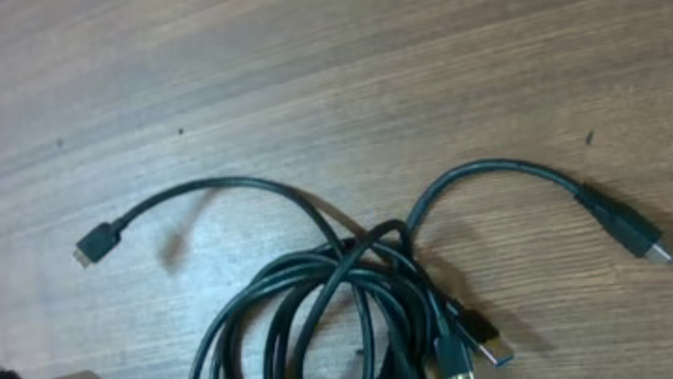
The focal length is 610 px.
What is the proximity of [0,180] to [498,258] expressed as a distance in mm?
367

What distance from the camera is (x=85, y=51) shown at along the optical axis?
45.7cm

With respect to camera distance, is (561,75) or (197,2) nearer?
(561,75)

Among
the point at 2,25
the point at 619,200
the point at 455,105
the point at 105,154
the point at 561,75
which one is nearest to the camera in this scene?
the point at 619,200

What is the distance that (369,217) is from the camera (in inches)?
13.12

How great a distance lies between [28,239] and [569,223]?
0.365m

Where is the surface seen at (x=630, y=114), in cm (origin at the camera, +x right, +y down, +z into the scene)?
(14.2, -3.7, 27.8)

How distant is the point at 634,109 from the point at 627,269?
78 millimetres

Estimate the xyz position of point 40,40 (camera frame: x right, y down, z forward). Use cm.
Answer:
(-20.9, -10.6, 48.0)

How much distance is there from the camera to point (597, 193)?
0.901 feet

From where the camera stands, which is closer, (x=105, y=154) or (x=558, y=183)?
(x=558, y=183)

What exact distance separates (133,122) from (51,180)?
7.8 centimetres

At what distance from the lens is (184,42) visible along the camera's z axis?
0.416m

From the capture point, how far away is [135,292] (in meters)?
0.400

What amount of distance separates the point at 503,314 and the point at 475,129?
0.318 feet

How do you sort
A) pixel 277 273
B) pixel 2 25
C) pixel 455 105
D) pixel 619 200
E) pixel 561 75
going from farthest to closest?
1. pixel 2 25
2. pixel 277 273
3. pixel 455 105
4. pixel 561 75
5. pixel 619 200

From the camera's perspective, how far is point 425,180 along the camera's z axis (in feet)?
1.056

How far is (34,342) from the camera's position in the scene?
43.3 cm

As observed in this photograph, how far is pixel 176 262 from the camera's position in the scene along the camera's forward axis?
0.389 meters

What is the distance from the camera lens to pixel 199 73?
1.333 ft

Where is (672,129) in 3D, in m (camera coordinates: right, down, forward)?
(0.158, -0.029, 0.268)

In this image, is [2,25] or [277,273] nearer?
[277,273]

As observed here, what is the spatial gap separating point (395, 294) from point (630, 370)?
11.9 centimetres
